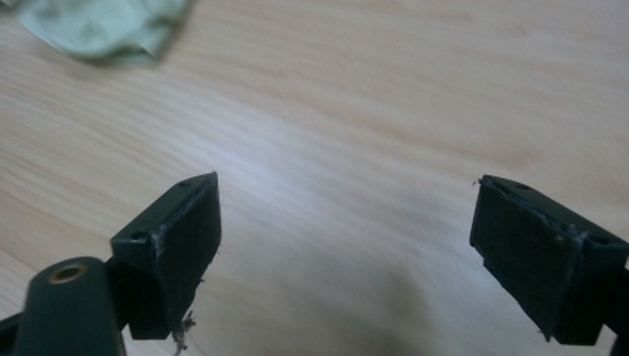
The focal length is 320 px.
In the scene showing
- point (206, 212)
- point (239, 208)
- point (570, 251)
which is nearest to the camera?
point (570, 251)

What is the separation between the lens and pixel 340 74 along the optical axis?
0.185 meters

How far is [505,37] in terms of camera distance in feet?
0.659

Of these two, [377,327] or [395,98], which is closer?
[377,327]

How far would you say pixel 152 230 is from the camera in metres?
0.064

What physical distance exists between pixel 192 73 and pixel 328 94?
81mm

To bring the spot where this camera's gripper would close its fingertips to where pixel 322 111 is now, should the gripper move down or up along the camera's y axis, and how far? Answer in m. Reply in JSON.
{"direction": "up", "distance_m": 0.041}

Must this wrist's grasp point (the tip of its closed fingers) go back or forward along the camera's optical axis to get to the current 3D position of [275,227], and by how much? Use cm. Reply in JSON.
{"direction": "forward", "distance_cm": 2.5}

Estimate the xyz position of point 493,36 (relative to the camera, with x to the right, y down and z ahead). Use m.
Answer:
(0.113, -0.089, 0.202)

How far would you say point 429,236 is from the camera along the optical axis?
0.441ft

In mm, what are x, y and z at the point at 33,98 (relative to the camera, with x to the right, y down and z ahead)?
(-157, -44, 179)

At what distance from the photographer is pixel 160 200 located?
0.255ft

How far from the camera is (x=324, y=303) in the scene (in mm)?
121

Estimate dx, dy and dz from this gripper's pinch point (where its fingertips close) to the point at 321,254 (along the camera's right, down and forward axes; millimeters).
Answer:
(-6, 25, 19)

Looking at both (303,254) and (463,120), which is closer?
(303,254)

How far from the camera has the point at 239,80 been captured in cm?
18.4

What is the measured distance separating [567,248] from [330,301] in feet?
0.263

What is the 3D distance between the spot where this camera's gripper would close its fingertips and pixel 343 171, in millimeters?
40

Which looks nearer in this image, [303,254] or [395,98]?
[303,254]

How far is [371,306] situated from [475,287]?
4.1 cm

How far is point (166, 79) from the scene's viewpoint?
186mm

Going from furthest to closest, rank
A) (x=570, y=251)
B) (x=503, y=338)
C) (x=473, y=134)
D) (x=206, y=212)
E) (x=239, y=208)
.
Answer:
(x=473, y=134) > (x=239, y=208) > (x=503, y=338) > (x=206, y=212) > (x=570, y=251)

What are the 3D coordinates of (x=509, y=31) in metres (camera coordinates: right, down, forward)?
(0.125, -0.093, 0.204)

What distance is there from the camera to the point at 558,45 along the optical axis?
197mm

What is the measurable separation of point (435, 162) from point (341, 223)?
0.055 metres

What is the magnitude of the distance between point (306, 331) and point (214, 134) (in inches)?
4.05

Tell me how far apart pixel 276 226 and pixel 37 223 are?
0.344 feet
